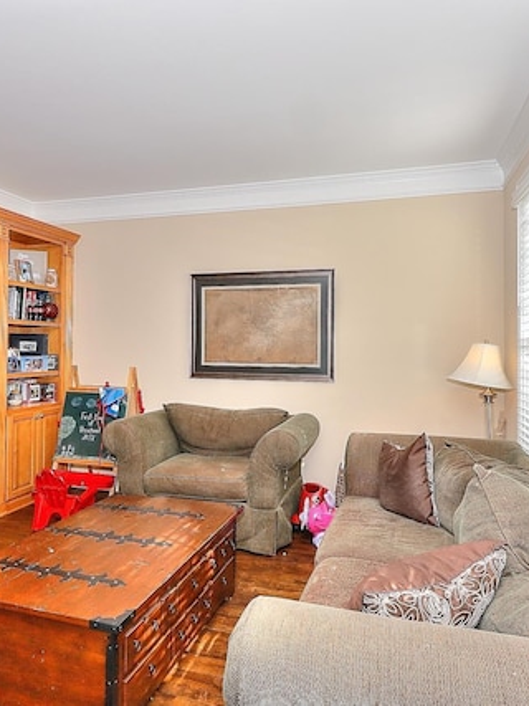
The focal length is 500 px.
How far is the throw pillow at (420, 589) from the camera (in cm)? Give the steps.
Edge pixels: (360, 582), (494, 595)
Actual size ~ 34.3 cm
Size in the image = sqrt((494 - 360)**2 + (595 - 582)**2) = 135 px
Distance from the camera = focal length * actual size / size in the image = 500 * 34.3 / 135 = 127.0 cm
